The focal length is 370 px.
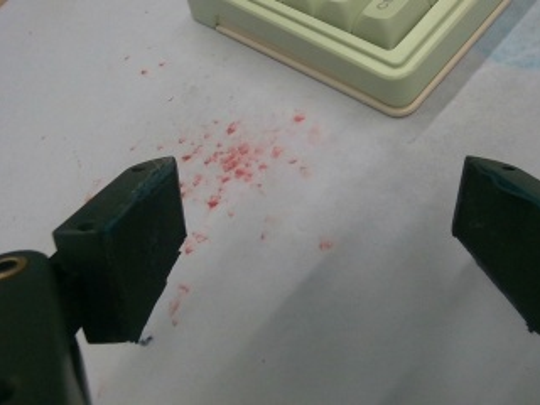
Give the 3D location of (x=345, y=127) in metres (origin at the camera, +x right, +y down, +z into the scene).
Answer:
(0.030, -0.030, 0.143)

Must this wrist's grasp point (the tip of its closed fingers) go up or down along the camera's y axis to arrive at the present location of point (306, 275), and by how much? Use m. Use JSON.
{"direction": "down", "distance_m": 0.029}

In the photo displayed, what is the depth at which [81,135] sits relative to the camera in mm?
211

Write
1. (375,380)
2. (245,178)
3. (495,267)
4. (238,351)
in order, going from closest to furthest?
(495,267), (375,380), (238,351), (245,178)

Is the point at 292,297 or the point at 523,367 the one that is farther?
the point at 292,297

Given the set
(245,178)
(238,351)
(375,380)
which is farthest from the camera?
(245,178)

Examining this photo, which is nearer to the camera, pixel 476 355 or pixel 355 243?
pixel 476 355

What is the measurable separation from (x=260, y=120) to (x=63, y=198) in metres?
0.110

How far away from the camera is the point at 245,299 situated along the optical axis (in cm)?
12.9

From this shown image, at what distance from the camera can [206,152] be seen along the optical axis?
0.167m

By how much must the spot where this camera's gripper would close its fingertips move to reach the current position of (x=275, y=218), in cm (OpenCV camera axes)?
(-1.1, 1.1, 3.2)

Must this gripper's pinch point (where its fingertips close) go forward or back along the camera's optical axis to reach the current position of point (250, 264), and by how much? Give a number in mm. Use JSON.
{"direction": "forward", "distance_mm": 28}

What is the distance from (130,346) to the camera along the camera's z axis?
14.0 cm

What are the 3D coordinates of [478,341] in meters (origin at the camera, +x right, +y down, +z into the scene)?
(0.057, 0.038, 0.096)

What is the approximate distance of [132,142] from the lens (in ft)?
0.627

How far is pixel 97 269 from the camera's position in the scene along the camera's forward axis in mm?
73

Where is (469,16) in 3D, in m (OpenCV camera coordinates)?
(0.071, -0.066, 0.123)

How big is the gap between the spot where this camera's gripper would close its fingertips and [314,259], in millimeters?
30

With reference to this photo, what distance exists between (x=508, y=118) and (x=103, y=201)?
126 millimetres

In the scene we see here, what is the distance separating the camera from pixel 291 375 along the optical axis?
11.2 cm

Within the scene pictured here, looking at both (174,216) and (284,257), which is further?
(284,257)

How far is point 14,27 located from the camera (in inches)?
12.22

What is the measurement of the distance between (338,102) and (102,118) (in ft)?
0.442

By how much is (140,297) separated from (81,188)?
5.15 inches

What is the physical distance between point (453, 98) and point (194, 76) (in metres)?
0.127

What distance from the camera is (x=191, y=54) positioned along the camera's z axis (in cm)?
20.4

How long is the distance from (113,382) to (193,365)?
1.30 inches
